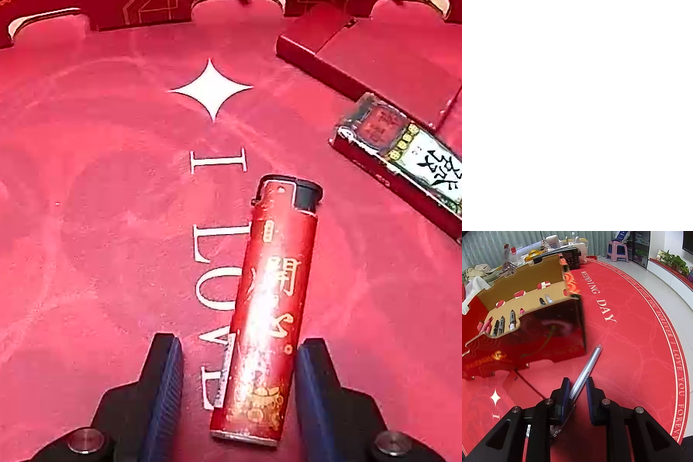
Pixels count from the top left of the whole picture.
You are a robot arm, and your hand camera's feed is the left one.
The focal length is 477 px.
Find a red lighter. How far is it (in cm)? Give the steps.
Position in the image: (267, 318)
Endpoints: (234, 304), (302, 317)
Size in pixels = √((302 − 234)² + (317 − 304)²) = 69 px
Real size ≈ 1.8 cm
Depth = focal length × real size ÷ size in pixels = 477 × 1.8 ÷ 69 = 12.4 cm
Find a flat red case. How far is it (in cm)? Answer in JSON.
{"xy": [372, 62], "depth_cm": 16.2}
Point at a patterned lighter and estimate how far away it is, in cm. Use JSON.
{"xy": [426, 170], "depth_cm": 14.1}
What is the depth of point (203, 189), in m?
0.148
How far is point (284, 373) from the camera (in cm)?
12.0
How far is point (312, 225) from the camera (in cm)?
13.8
